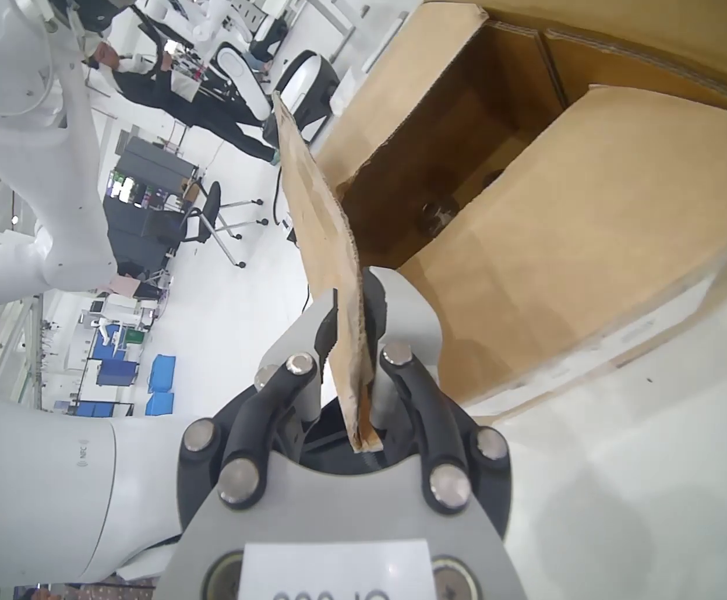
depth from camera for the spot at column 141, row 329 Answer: 445 cm
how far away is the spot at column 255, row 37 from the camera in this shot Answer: 328 cm
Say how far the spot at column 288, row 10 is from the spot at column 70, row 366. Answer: 632 cm
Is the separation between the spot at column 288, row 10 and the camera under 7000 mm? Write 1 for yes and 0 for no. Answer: 1
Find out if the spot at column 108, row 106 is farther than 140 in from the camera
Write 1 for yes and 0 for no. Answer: 1
